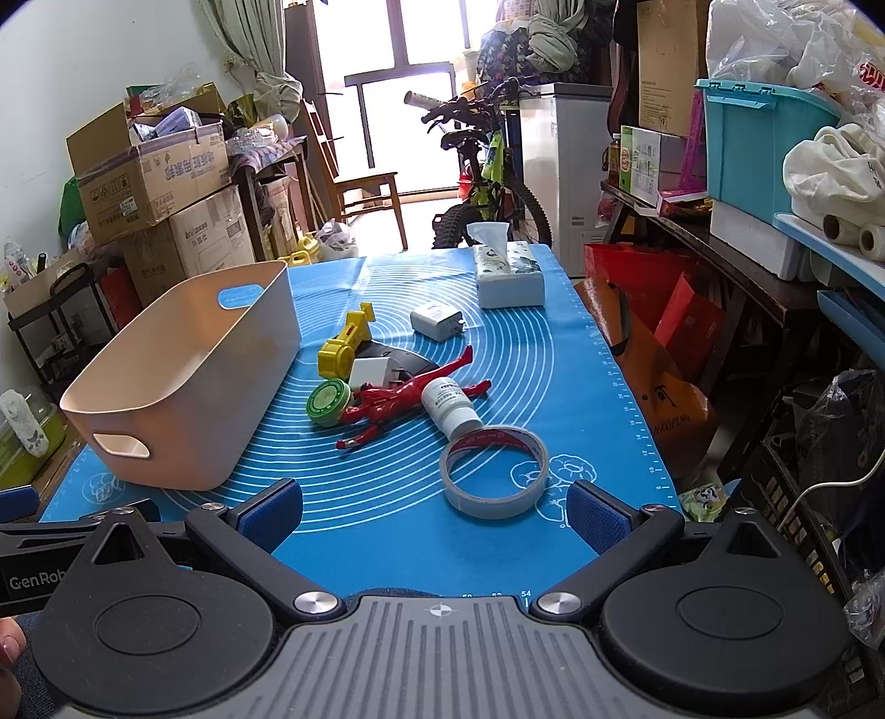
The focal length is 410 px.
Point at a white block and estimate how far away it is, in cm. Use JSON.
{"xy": [370, 370], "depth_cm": 42.0}
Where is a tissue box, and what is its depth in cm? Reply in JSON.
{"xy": [514, 283], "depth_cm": 53.9}
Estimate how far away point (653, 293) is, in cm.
104.5
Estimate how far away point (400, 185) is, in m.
3.073
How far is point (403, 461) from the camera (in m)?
0.361
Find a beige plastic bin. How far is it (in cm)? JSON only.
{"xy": [173, 400], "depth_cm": 27.6}
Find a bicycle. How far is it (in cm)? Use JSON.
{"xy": [499, 196], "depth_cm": 113.4}
